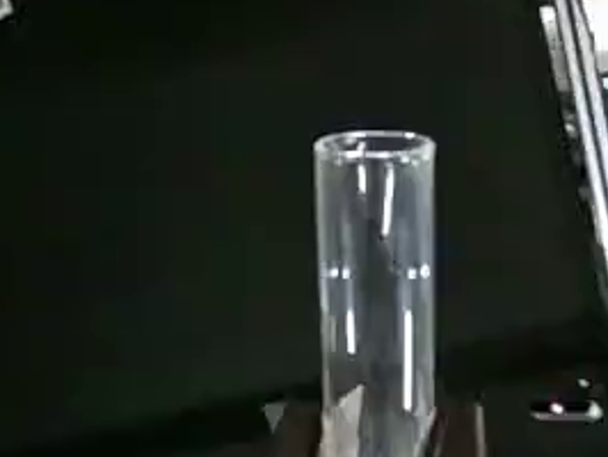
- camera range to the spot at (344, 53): 54.2 inches.
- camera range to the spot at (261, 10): 54.5 inches.
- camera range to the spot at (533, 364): 56.4 inches.
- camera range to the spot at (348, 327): 5.6 inches.
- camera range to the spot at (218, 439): 60.4 inches.
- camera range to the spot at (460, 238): 55.5 inches.
